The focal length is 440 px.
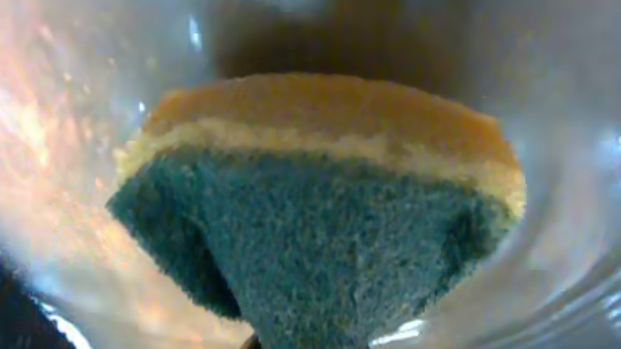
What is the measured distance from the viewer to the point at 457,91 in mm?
91

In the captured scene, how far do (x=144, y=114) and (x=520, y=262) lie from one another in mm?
102

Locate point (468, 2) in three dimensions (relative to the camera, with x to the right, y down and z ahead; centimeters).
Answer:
(3.0, -3.2, 8.1)

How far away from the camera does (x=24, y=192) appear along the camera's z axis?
11.4cm

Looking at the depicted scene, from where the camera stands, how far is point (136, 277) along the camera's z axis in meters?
0.128

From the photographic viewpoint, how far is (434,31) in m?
0.084

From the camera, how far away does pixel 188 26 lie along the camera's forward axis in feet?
0.284

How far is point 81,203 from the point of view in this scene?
115mm

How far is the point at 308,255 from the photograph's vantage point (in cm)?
6.3

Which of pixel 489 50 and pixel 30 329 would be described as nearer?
pixel 489 50

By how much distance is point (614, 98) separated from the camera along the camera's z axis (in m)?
0.090

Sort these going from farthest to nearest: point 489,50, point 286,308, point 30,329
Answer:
point 30,329 → point 489,50 → point 286,308

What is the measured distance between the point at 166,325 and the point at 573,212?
0.399 feet

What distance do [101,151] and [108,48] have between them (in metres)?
0.026

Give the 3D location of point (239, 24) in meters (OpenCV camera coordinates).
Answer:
(-0.014, -0.030, 0.086)

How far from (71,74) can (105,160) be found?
2.2 cm

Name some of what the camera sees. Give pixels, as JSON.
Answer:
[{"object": "yellow-and-green sponge", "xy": [317, 216]}]

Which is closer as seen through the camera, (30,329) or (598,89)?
(598,89)
